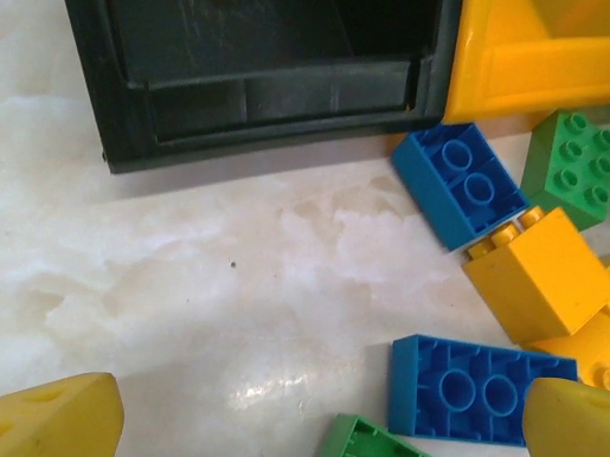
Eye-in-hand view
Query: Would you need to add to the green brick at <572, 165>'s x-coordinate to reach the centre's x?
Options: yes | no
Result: no
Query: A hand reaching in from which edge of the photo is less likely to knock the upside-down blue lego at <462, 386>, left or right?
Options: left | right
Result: left
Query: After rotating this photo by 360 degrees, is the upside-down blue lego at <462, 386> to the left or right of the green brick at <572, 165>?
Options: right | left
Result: left
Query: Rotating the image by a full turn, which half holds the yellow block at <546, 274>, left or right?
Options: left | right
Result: right
